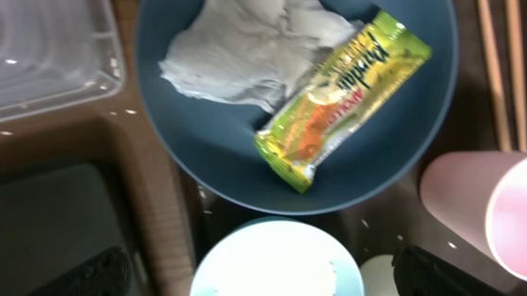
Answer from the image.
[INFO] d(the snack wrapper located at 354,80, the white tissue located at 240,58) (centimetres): 8
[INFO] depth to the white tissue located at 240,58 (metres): 0.21
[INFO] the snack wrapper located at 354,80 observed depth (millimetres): 216
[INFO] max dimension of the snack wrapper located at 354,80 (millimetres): 132
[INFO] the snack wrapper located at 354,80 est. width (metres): 0.05
